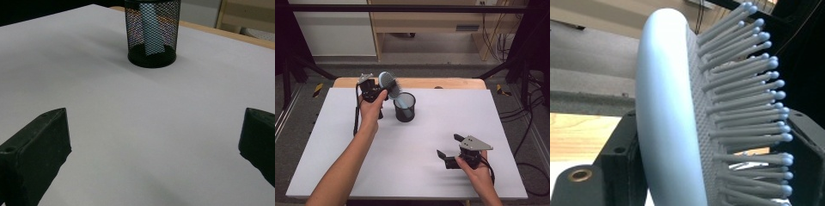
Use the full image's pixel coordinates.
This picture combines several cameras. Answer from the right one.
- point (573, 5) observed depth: 116 centimetres
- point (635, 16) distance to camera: 130 centimetres
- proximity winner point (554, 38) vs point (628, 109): point (628, 109)
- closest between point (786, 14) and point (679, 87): point (679, 87)
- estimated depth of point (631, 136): 9 centimetres
